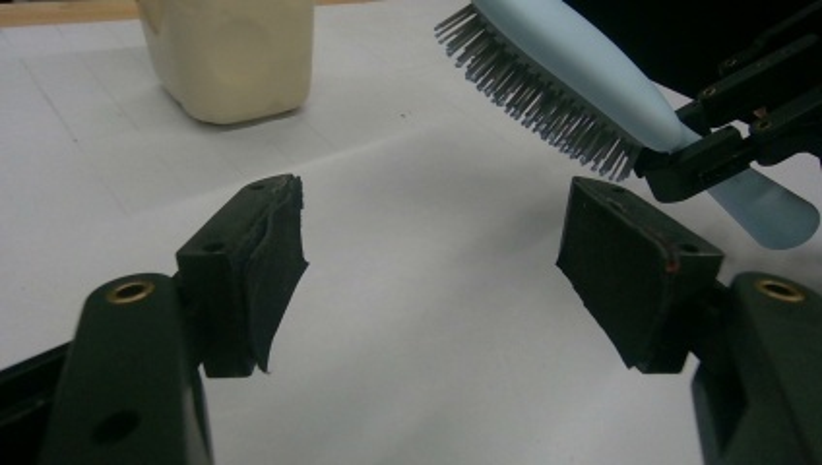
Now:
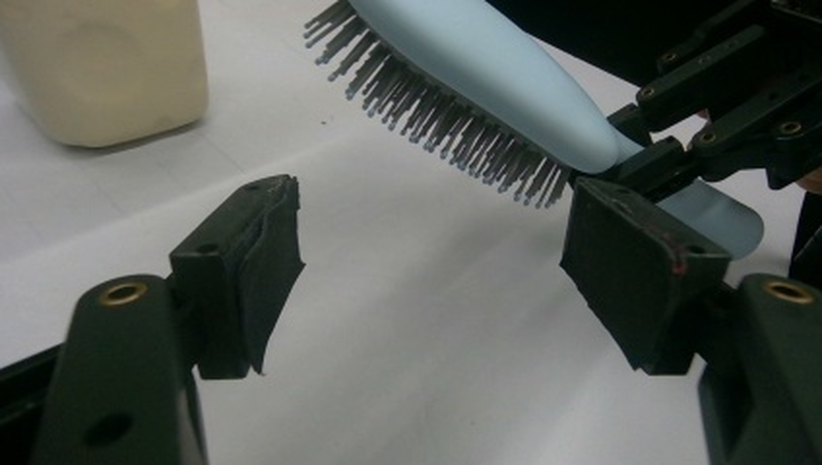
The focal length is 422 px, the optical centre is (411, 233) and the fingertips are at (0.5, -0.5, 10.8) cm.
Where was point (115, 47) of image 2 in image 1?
[252, 39]
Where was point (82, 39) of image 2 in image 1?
[231, 32]
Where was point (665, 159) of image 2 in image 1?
[724, 145]
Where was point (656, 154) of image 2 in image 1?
[715, 140]
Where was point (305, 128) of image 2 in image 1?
[387, 119]
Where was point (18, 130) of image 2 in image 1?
[164, 108]
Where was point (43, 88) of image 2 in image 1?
[196, 70]
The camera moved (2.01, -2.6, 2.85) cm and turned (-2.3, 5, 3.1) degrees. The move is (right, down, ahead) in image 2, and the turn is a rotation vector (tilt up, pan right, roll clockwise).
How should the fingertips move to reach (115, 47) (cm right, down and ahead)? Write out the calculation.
Same point in image 1: (252, 39)
Lens distortion: small
With the camera's turn undone = (252, 39) rotated by (2.3, -5, -3.1) degrees = (193, 20)
Shift in x = 193 − 115 = 78 px
Pixels from centre = 193 − 411 = -218 px
Depth = (focal length × move right − pixels from centre × move ahead) / shift = (422 × 2.01 − (-218) × 2.85) / 78 = (848.22 − (-621.3)) / 78 = 1469.52 / 78 = 18.8 cm
Right of the camera ≈ -13.3 cm
Down from the camera ≈ -8.4 cm
Offset = (right, down, depth) − fingertips = (-13.3, -8.4, 18.8) − (0.5, -0.5, 10.8) = (-13.8, -7.9, 8.0) cm
Between the fingers? no
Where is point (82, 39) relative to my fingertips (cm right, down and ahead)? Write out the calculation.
Same point in image 1: (231, 32)
Lens distortion: small
With the camera's turn undone = (231, 32) rotated by (2.3, -5, -3.1) degrees = (169, 13)
Shift in x = 169 − 82 = 87 px
Pixels from centre = 169 − 411 = -242 px
Depth = (focal length × move right − pixels from centre × move ahead) / shift = (422 × 2.01 − (-242) × 2.85) / 87 = (848.22 − (-689.7)) / 87 = 1537.92 / 87 = 17.7 cm
Right of the camera ≈ -14.0 cm
Down from the camera ≈ -8.2 cm
Offset = (right, down, depth) − fingertips = (-14.0, -8.2, 17.7) − (0.5, -0.5, 10.8) = (-14.5, -7.7, 6.9) cm
Between the fingers? no
